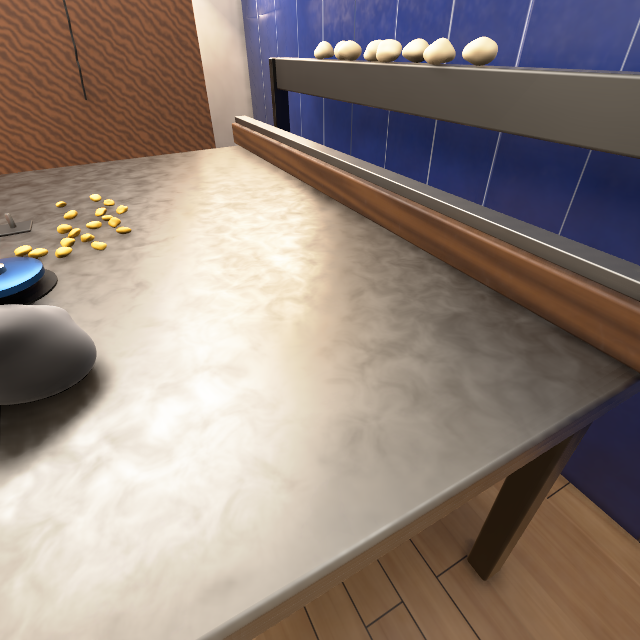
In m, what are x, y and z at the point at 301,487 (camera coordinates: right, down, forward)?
(-0.022, 0.202, 0.458)

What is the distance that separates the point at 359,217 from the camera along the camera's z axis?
3.815ft

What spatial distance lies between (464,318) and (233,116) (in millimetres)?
2749

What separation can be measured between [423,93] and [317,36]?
1092 millimetres

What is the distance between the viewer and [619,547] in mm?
1136

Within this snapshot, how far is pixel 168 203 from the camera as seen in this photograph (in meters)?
1.293

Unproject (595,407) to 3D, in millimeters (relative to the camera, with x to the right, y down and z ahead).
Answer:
(405, 129, 559)

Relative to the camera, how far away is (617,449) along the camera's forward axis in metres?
1.122

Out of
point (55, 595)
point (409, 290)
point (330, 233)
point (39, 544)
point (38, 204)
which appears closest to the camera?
point (55, 595)

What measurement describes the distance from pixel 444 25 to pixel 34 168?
2.036m

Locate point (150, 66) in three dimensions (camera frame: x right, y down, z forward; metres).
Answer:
(-0.886, -1.326, 1.985)

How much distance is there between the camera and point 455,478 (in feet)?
1.523

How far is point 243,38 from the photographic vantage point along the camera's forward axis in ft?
8.567

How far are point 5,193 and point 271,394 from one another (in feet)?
4.900

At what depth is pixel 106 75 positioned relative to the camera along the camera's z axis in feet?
6.301

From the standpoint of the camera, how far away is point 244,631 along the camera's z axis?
0.361 m

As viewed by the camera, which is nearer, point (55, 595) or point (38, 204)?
point (55, 595)

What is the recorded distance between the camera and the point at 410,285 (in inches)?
32.82

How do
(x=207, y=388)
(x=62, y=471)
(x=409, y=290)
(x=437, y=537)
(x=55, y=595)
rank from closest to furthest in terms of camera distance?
(x=55, y=595) → (x=62, y=471) → (x=207, y=388) → (x=409, y=290) → (x=437, y=537)

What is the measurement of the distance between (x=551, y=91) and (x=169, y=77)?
198.4cm

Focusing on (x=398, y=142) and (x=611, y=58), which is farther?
(x=398, y=142)

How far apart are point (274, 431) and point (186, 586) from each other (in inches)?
7.77

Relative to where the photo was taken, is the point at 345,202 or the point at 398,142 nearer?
the point at 345,202
